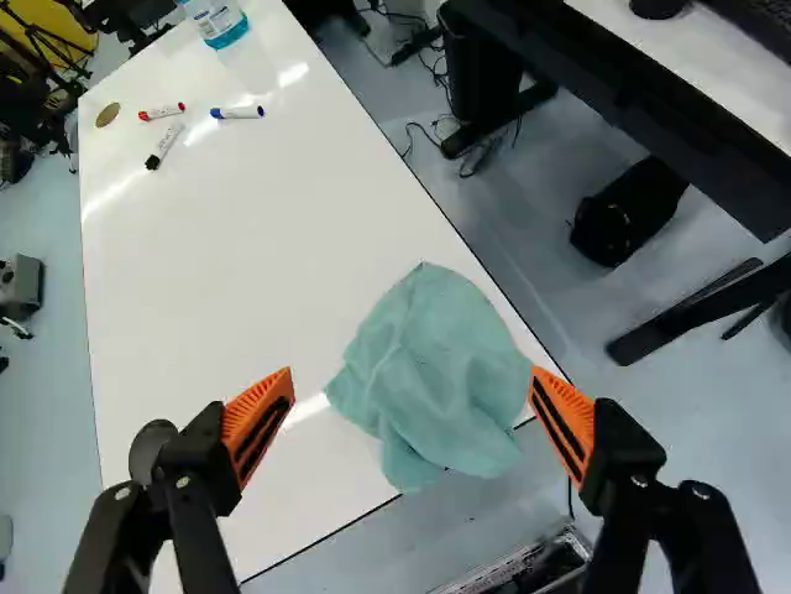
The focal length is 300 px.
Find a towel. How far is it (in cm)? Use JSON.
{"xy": [433, 369], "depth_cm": 27.5}
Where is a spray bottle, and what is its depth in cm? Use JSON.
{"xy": [215, 17], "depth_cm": 60.5}
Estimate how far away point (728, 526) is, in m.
0.086
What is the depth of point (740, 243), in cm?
101.7
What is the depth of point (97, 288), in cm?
49.3
